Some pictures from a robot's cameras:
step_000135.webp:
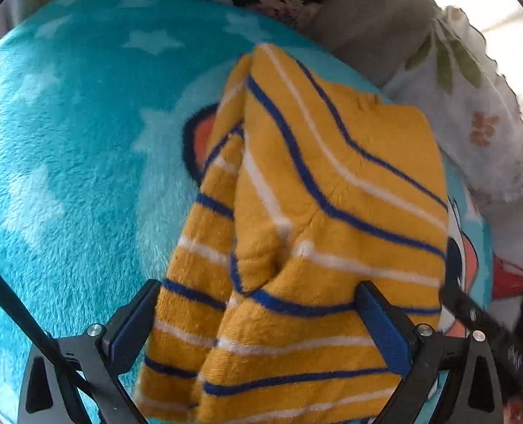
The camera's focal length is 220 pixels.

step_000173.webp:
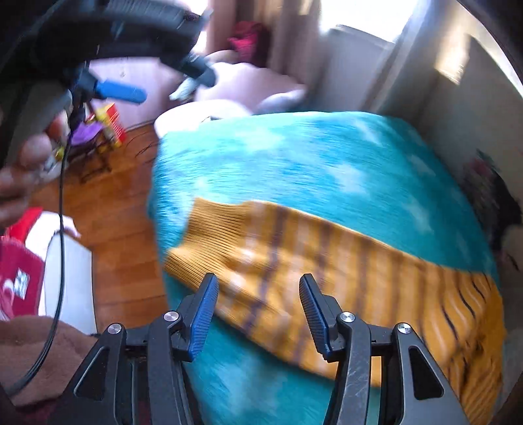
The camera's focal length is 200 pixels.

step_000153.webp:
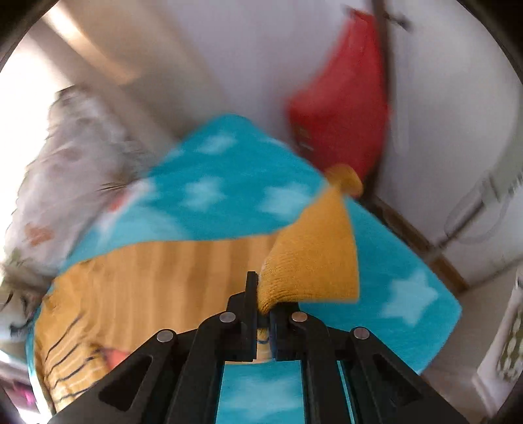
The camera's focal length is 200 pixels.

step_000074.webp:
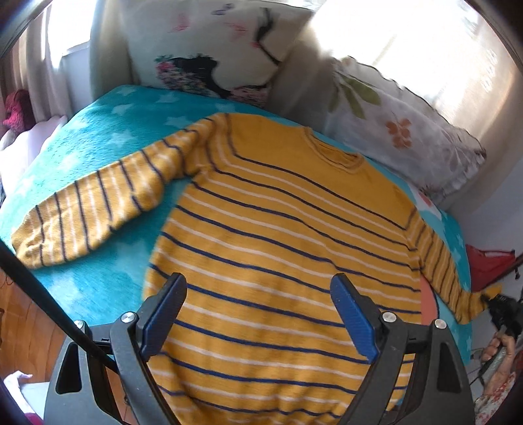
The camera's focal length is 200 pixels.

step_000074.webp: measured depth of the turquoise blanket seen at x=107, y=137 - 0.269 meters
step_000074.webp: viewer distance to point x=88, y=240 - 0.176 meters
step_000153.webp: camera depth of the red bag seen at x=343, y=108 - 0.340 meters
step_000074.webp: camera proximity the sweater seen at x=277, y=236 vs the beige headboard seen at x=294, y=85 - the sweater
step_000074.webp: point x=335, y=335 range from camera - 0.192 meters
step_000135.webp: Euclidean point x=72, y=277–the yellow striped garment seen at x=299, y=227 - 0.123 meters
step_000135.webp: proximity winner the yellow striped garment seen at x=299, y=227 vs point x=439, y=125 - the yellow striped garment seen at x=299, y=227
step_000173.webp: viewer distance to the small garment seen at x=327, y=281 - 0.130 meters
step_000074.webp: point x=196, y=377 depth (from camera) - 0.143 meters
